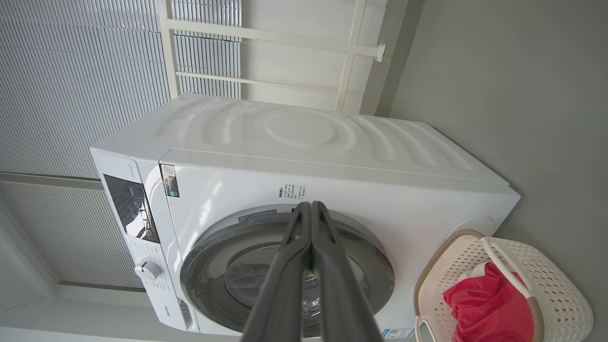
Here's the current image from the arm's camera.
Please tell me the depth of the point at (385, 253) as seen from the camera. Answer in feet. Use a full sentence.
The z-distance from the camera to the point at (385, 253) is 1.7 feet.
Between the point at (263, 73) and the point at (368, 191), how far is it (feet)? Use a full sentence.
distance from the point at (368, 191) to the point at (263, 73) is roughly 3.7 feet
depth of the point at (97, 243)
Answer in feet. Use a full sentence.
The range from the camera to the point at (97, 243) is 5.8 feet.
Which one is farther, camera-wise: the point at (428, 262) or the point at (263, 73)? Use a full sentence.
Comparing the point at (263, 73) and the point at (428, 262), the more distant object is the point at (263, 73).
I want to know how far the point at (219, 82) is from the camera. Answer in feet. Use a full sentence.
The range from the camera to the point at (219, 82) is 4.2 feet.
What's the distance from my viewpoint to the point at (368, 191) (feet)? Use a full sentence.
The camera is separated from the point at (368, 191) by 1.4 feet.
